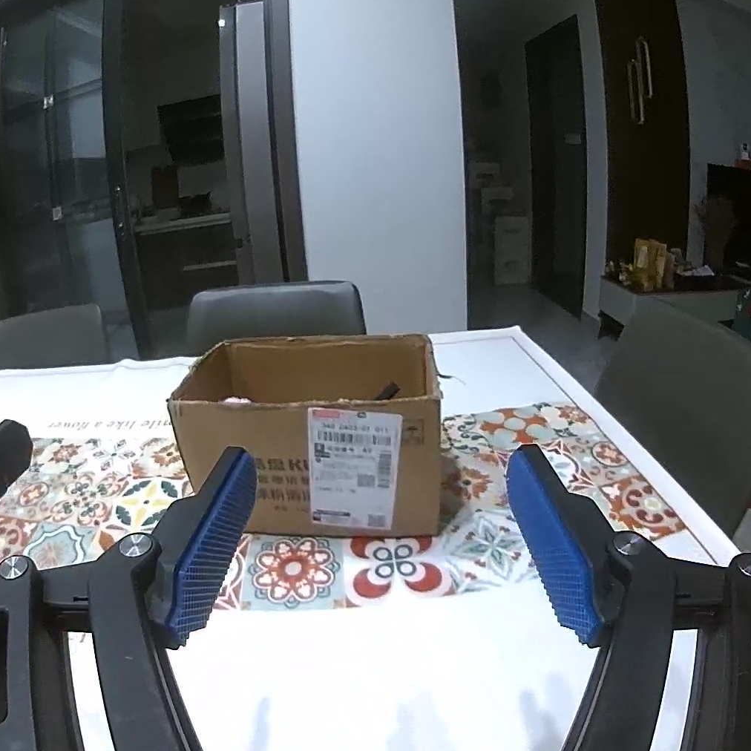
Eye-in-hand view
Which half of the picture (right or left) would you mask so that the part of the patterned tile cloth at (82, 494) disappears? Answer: Left
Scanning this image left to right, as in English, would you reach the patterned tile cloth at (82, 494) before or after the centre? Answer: Before
